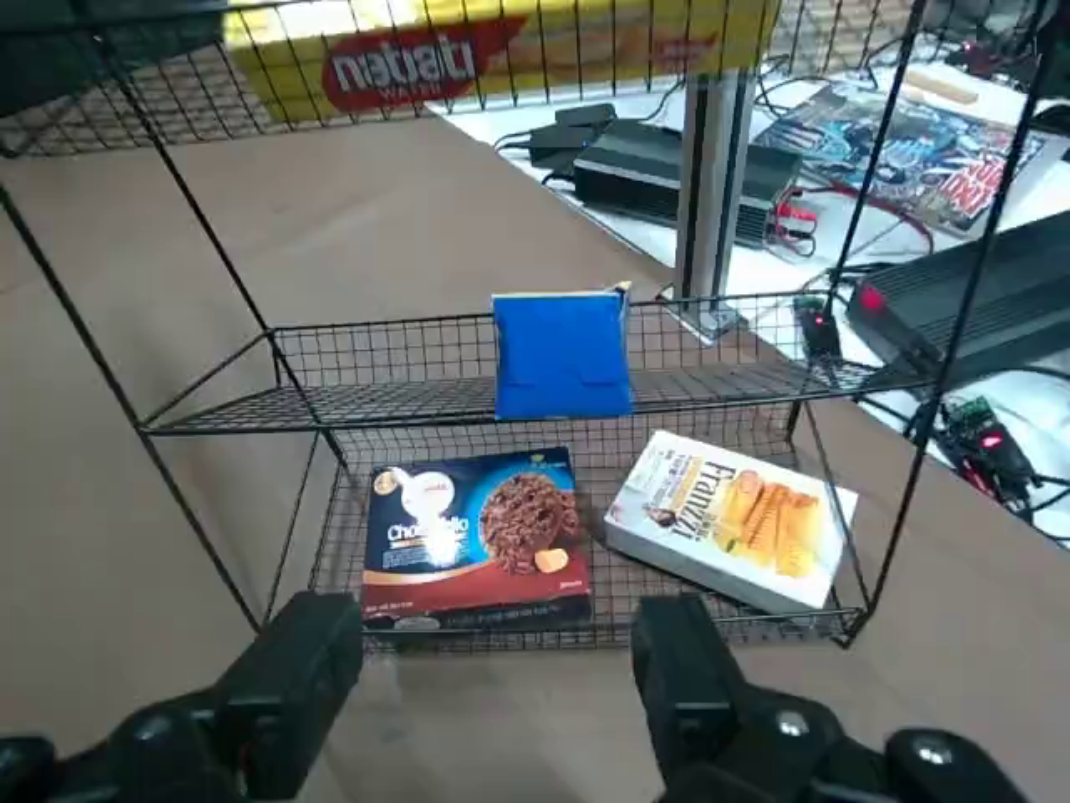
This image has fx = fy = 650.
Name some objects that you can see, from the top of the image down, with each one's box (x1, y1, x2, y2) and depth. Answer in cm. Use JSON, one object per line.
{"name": "yellow snack box", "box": [224, 0, 779, 122], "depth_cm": 23.2}
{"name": "metal post", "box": [674, 70, 754, 331], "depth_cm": 49.1}
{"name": "black power supply", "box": [572, 119, 801, 248], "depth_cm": 76.3}
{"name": "black power supply", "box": [846, 212, 1070, 386], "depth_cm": 57.3}
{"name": "blue pouch", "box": [492, 289, 632, 420], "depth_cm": 27.4}
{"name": "white food box", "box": [604, 430, 846, 614], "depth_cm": 45.1}

